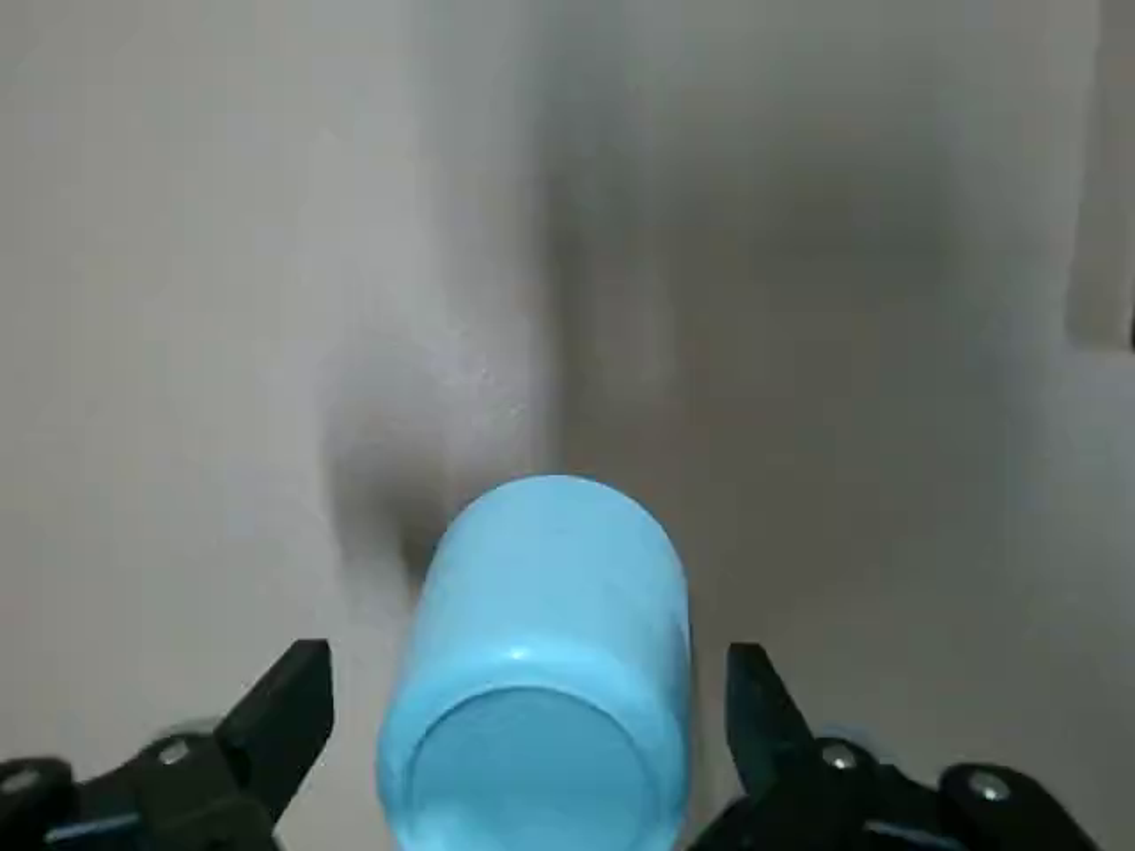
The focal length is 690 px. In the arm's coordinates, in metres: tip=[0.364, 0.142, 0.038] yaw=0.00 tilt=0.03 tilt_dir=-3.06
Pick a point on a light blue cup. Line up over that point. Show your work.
Light blue cup: at (540, 612)
Where the gripper would land: (534, 658)
Offset right in the image ≈ 0.004 m
Offset up in the image ≈ 0.024 m
Image right, in the arm's axes = (cos(yaw), sin(yaw)) = (cos(0.00), sin(0.00)) = (1.000, 0.000)
Image up, in the arm's axes = (-sin(yaw), cos(yaw)) = (0.000, 1.000)
Move = offset right × image right + offset up × image up = 0.004 × (1.000, 0.000) + 0.024 × (0.000, 1.000) = (0.004, 0.024) m
Target = tip + move = (0.364, 0.142) + (0.004, 0.024) = (0.368, 0.166) m
Distance to move = √(0.004² + 0.024²) = 0.024 m
Already lined up (within 0.02 m)? 0.024 ≥ 0.02, so no
